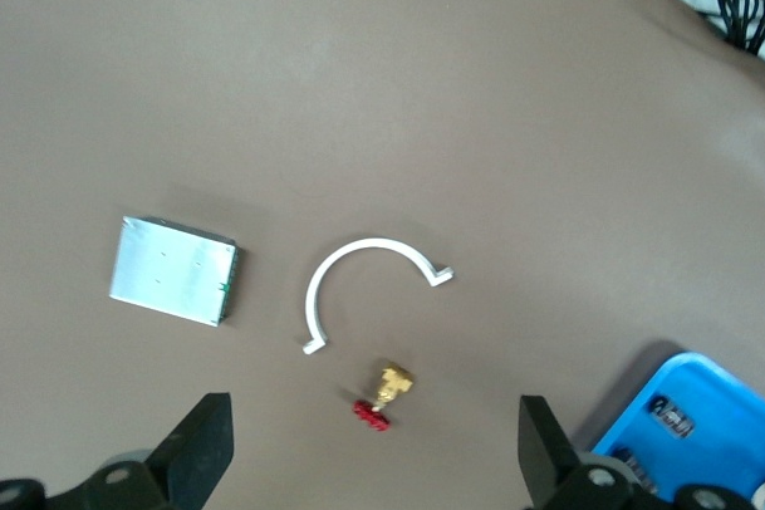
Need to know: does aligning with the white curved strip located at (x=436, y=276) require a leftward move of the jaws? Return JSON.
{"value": false}
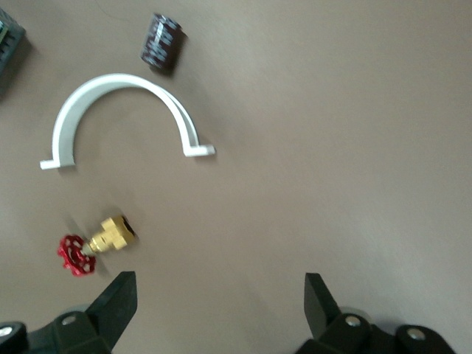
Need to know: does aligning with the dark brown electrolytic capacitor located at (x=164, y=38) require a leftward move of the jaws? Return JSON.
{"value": true}
